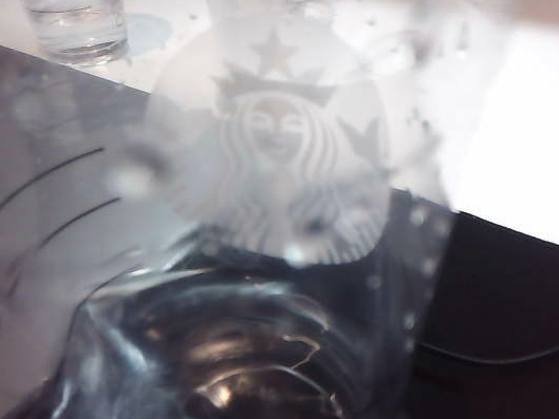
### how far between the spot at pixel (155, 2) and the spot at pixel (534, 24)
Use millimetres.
About 320 millimetres.

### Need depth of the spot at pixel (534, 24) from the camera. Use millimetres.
369 millimetres from the camera.

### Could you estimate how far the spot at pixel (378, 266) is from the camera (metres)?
Depth: 0.183 metres.

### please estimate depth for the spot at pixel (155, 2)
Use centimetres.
Its depth is about 44.9 centimetres.

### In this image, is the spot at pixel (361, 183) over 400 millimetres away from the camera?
No.

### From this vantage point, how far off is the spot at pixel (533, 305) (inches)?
6.5 inches, roughly.

